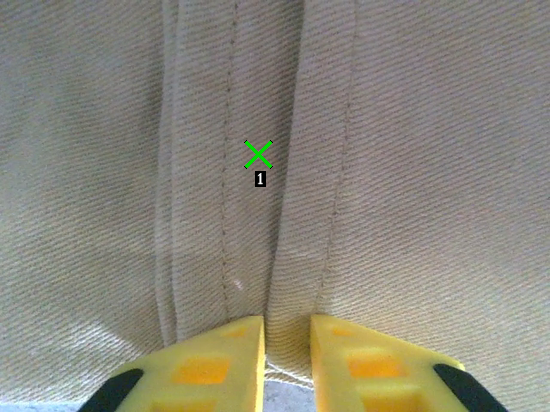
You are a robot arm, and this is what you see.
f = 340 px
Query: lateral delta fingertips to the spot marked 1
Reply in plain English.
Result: 0.7 cm left to line up with the spot marked 1.
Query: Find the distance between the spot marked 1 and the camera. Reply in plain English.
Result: It's roughly 8.6 cm from the lens.
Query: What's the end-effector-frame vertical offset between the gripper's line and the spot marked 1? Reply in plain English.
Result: Should be 4.7 cm up.
